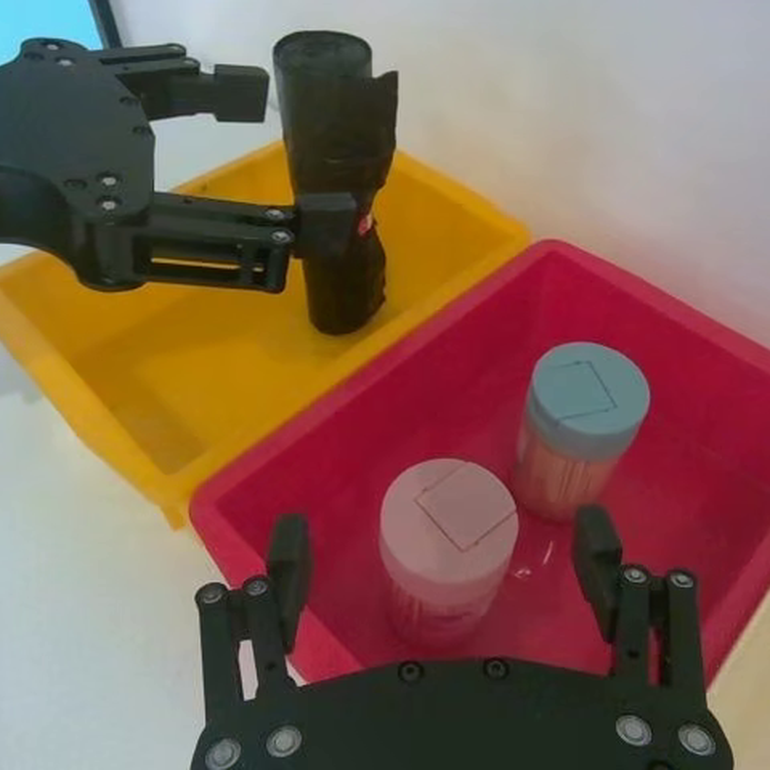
the pink-lidded jar at (448, 518) breadth: 4.7cm
the blue-lidded jar at (583, 403) observed depth: 26.3cm
the roll z distance from camera: 27.2cm
the pink-lidded jar at (448, 518) distance to camera: 22.8cm
